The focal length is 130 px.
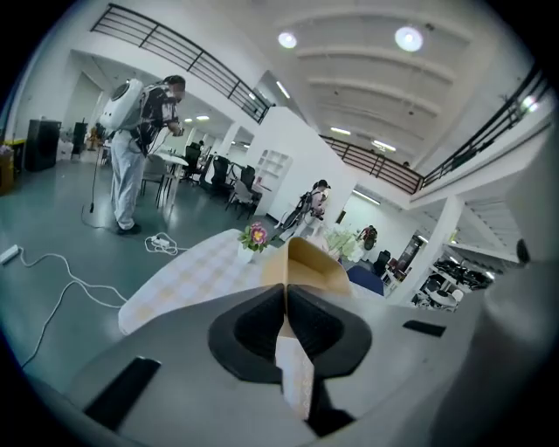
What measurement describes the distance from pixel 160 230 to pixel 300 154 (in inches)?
141.24

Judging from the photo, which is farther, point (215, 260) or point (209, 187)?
point (209, 187)

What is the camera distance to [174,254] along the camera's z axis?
116.0cm

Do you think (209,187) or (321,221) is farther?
(209,187)

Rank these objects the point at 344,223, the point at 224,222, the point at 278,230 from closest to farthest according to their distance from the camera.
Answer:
the point at 224,222, the point at 278,230, the point at 344,223

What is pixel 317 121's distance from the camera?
20.730 ft

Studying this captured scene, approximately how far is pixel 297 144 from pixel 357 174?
225.7 centimetres

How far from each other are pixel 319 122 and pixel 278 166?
550.8 centimetres

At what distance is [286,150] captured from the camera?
11.964ft

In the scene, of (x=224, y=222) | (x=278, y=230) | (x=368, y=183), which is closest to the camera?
(x=224, y=222)

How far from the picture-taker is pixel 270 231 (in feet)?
9.750

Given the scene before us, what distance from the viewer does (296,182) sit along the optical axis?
354.6 cm

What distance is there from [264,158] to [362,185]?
3.289 metres

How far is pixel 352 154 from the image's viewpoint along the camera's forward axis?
4.197 metres

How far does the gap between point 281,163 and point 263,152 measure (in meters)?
0.795

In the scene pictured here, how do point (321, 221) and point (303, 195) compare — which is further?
point (321, 221)

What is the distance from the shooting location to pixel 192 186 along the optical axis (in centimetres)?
336.6

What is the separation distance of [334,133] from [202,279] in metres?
9.122

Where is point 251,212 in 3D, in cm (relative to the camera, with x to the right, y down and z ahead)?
(-83.2, -26.7, 364.3)

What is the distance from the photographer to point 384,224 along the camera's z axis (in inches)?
172.23

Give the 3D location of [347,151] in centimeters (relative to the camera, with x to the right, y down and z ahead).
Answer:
(241.0, -260.3, 422.8)

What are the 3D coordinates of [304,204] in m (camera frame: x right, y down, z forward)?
(0.428, -0.326, 2.442)

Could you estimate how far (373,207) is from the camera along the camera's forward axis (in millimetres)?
4562
